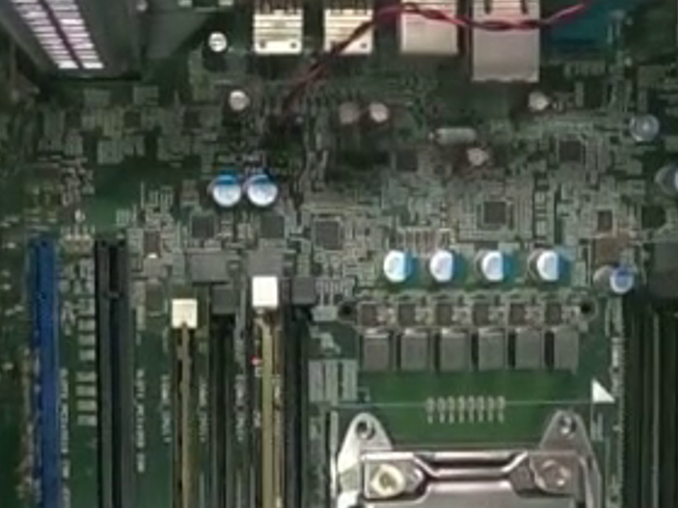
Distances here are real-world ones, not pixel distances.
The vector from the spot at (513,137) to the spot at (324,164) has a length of 5.3 centimetres.
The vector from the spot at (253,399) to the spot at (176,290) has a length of 3.6 centimetres.
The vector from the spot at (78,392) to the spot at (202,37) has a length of 10.1 centimetres.
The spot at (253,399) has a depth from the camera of 25.9 centimetres.
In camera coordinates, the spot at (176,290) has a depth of 25.7 centimetres.
